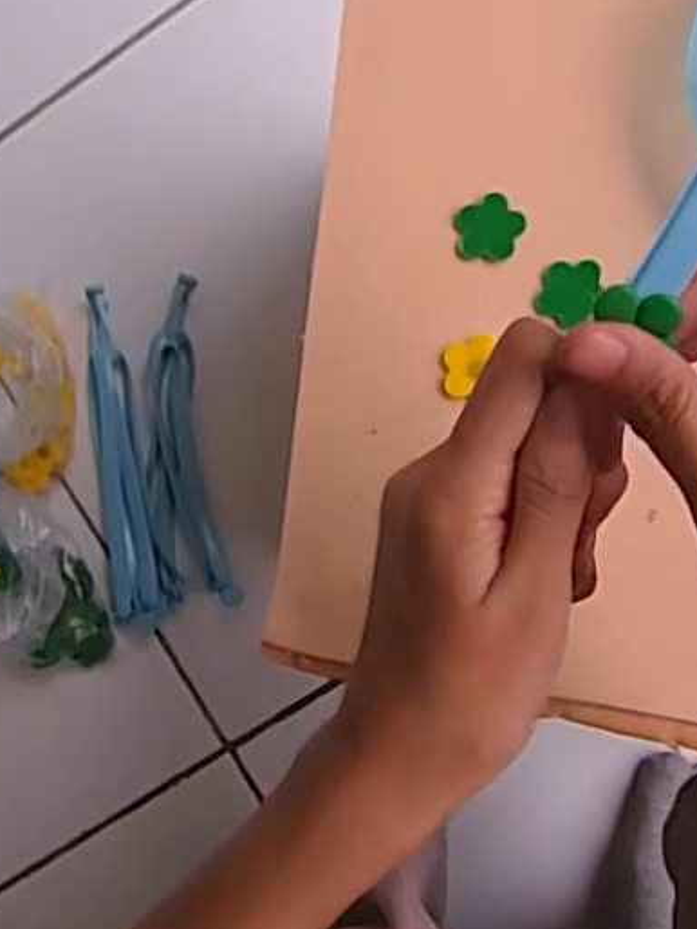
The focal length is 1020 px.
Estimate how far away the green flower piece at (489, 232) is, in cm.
35.3
